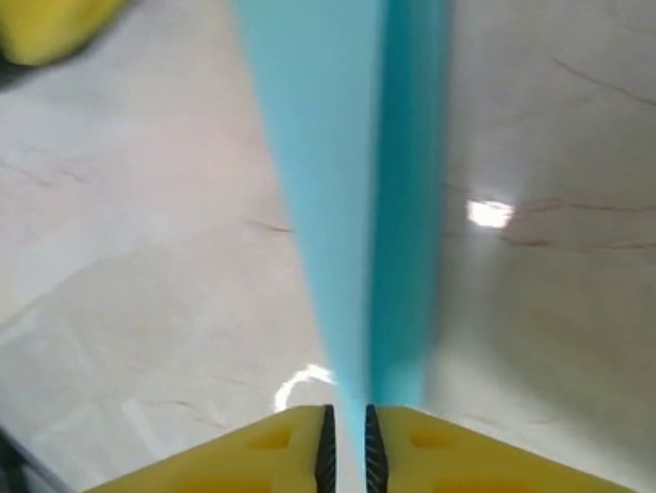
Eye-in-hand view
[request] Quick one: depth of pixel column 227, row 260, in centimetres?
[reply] 14.0cm
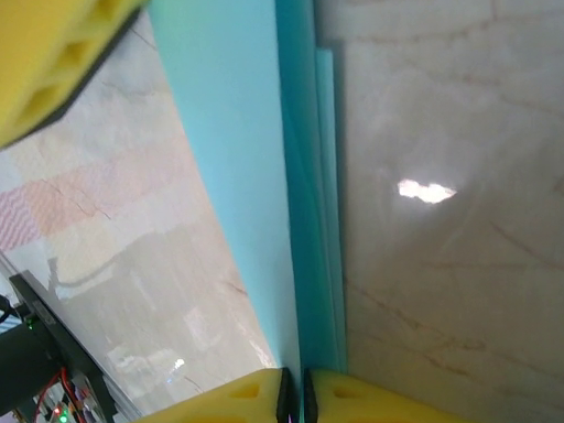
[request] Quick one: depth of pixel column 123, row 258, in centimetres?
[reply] 16.0cm
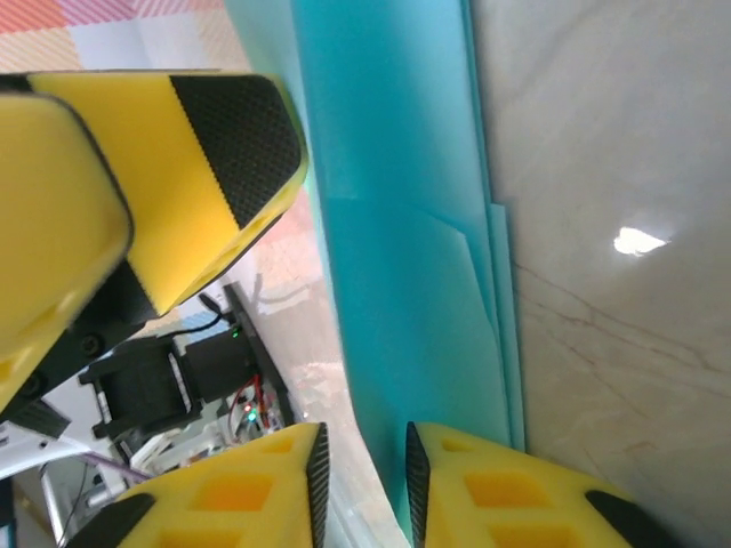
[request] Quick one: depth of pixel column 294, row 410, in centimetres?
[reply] 37.7cm
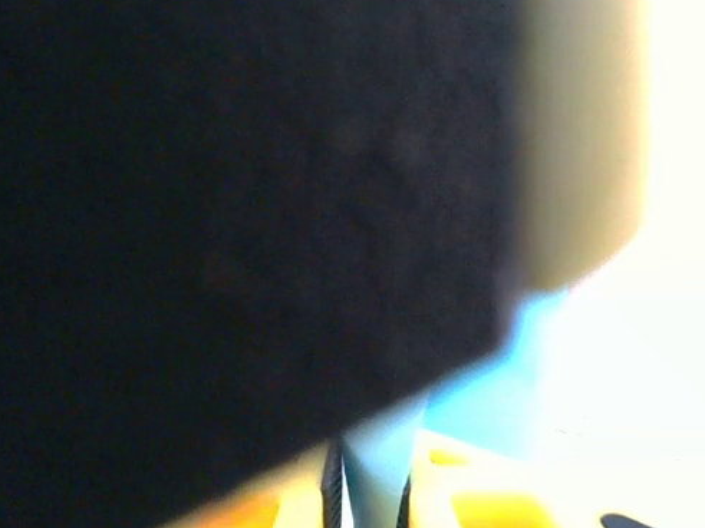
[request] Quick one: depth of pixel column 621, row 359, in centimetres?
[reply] 9.0cm
